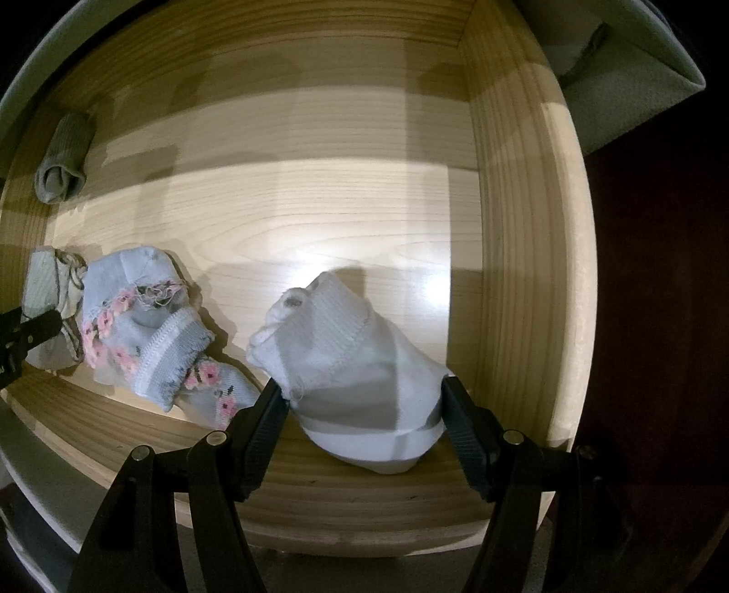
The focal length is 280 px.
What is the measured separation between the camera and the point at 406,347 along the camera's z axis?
0.103 metres

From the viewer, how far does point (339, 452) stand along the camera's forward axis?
0.102m

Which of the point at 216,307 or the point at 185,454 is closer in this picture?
the point at 185,454

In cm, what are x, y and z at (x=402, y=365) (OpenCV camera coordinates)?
(1.2, 2.0, 9.9)

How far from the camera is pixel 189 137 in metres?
0.127

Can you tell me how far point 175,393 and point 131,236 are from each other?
0.356 feet

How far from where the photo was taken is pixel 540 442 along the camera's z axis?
0.082 meters

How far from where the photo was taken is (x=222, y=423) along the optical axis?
119 mm

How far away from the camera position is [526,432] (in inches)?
3.67

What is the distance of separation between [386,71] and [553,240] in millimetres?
139

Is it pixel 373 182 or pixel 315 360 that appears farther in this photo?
pixel 373 182

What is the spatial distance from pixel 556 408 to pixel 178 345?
156mm

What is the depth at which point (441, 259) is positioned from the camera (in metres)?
0.138

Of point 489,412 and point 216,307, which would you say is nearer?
point 489,412

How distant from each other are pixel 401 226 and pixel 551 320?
84 mm

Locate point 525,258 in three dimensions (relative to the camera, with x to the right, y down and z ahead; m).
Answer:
(0.063, -0.020, 0.101)

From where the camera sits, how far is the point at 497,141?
11.2 centimetres

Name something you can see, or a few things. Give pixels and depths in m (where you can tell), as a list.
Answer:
- light blue floral underwear (146, 329)
- grey-green cloth (614, 82)
- rolled white underwear (351, 360): 0.096 m
